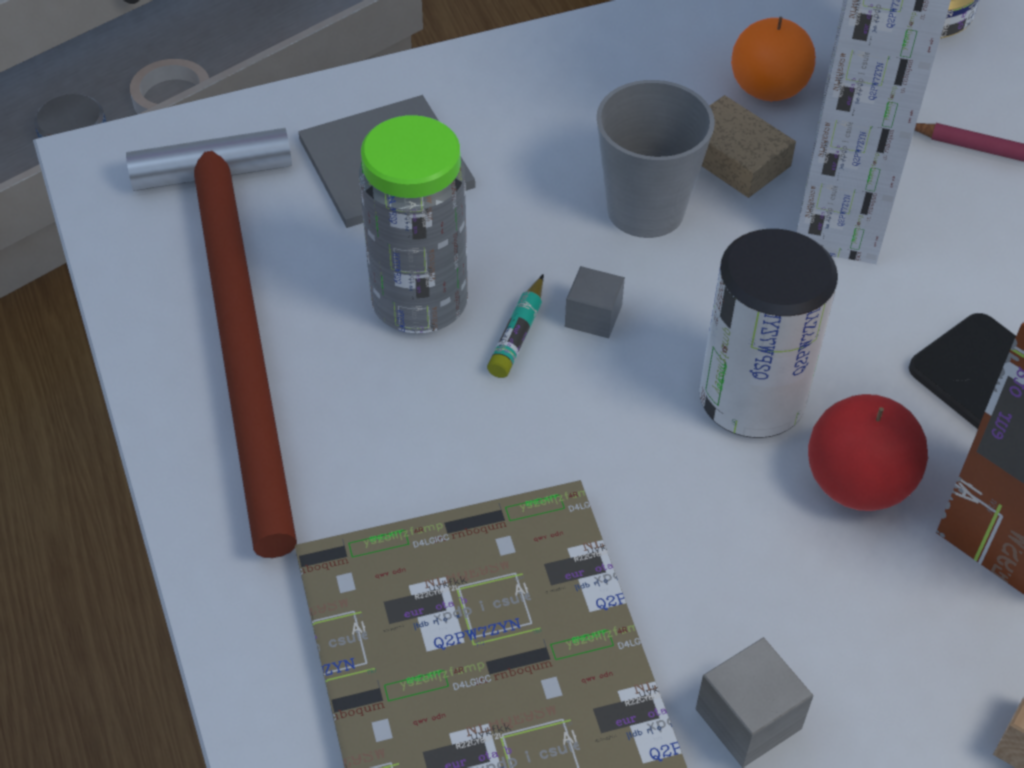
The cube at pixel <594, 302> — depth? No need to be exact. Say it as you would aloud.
thirty-eight inches

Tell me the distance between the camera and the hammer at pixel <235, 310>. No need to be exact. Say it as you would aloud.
thirty-eight inches

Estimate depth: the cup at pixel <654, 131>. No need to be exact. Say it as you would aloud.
forty-one inches

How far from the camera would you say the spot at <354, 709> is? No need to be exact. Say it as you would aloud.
thirty-two inches

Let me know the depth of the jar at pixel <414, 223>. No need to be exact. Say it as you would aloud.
thirty-six inches

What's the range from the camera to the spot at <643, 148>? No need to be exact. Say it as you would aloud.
forty-two inches

